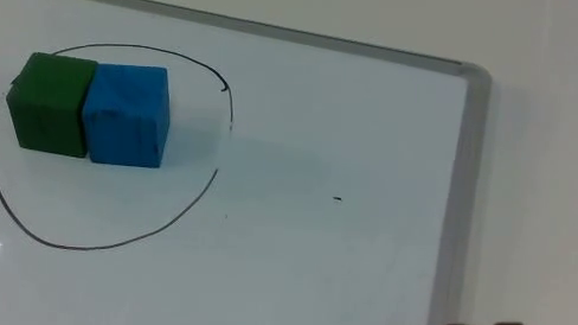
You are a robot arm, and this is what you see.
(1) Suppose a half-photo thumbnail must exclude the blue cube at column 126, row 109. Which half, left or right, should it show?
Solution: right
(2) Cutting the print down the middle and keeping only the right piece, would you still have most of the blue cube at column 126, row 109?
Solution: no
